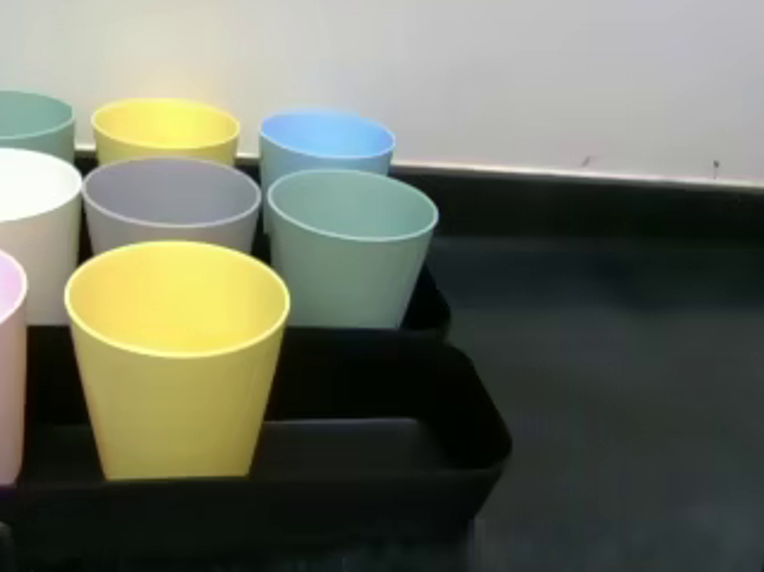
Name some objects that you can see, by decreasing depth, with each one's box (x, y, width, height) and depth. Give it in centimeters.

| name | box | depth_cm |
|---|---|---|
| blue cup | [259, 110, 136, 81] | 42.2 |
| yellow cup | [91, 98, 148, 67] | 40.9 |
| black plastic tray | [251, 225, 202, 115] | 36.9 |
| gray cup | [84, 158, 177, 96] | 34.9 |
| gray cup | [268, 170, 170, 158] | 31.6 |
| yellow cup | [65, 239, 225, 242] | 29.5 |

